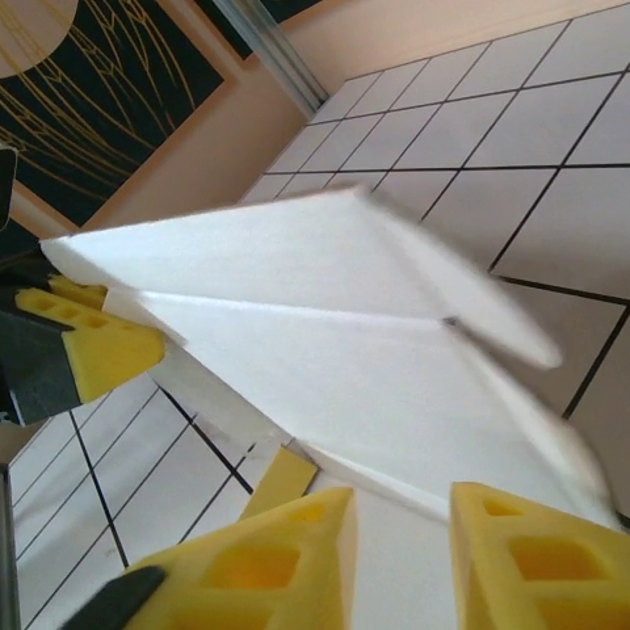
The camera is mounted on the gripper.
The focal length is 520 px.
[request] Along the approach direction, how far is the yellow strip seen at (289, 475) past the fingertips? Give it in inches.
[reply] 6.4 inches forward.
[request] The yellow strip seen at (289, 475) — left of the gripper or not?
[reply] yes
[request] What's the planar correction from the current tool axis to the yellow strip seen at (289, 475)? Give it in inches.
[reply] 2.4 inches left; 5.7 inches down.
